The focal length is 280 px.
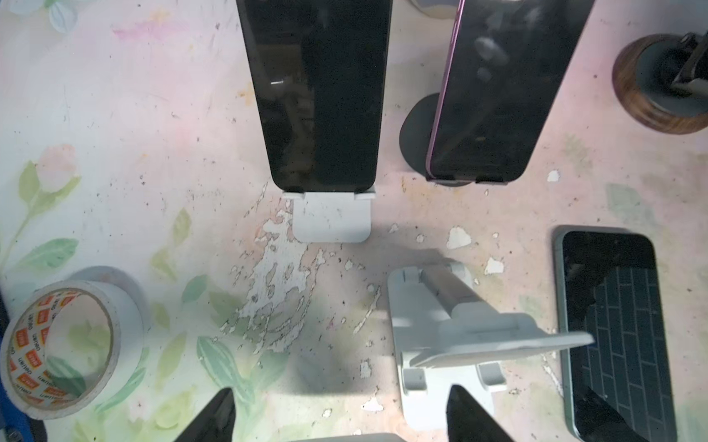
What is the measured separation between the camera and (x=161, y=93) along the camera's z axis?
0.28 m

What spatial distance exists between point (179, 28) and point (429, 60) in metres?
0.26

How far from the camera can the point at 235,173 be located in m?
0.26

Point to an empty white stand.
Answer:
[448,331]

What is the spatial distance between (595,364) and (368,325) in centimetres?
17.1

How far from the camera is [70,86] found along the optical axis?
275mm

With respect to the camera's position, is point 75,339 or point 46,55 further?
point 46,55

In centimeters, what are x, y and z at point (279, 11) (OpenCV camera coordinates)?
(-3.5, -9.0, 13.2)

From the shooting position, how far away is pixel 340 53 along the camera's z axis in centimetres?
14.3

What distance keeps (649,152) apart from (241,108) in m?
0.37

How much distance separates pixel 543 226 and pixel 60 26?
0.52 m

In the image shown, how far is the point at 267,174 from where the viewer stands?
25.5 centimetres

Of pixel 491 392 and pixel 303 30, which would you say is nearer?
pixel 303 30

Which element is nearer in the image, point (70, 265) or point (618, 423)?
point (618, 423)

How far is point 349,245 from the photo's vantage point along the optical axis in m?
0.24

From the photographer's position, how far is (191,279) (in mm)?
231

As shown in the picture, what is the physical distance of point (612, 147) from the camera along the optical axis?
26.7cm

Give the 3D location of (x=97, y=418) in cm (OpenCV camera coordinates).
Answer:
(-20.5, 14.6, 20.3)
